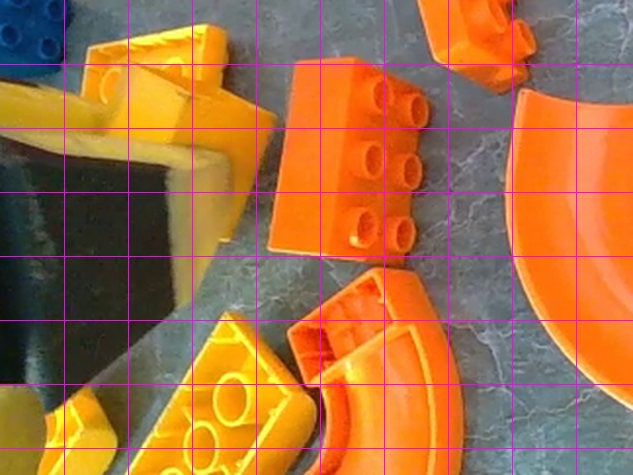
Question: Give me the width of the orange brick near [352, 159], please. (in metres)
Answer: 0.036 meters

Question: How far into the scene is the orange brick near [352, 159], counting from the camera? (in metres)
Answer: 0.180 meters

